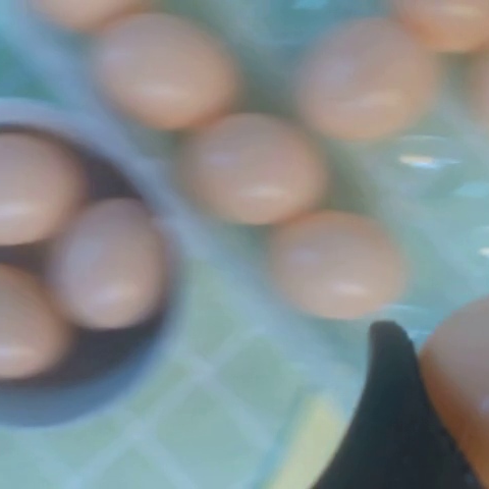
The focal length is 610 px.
Grasp planning: width of the egg at <367, 78> in millimetres?
47

